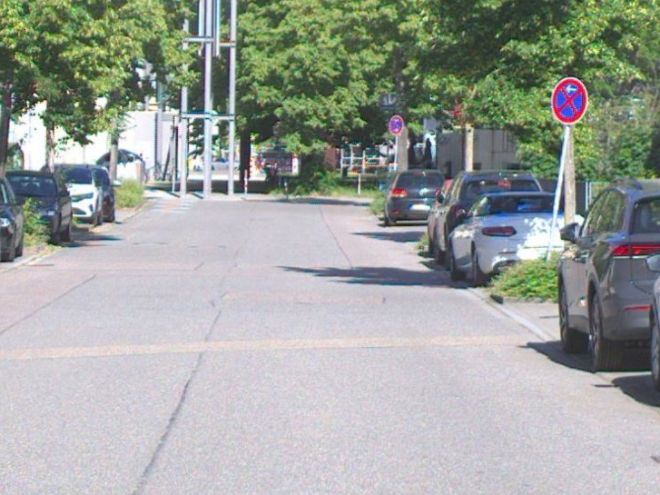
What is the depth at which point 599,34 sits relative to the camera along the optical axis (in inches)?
1602

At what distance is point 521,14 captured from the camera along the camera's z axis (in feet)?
133

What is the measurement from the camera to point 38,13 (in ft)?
180

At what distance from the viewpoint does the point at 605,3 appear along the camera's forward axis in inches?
1616

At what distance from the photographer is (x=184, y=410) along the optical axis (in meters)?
21.5

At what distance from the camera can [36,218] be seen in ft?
171

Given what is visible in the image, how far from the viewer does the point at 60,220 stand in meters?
58.1

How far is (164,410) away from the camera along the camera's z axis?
21.5m
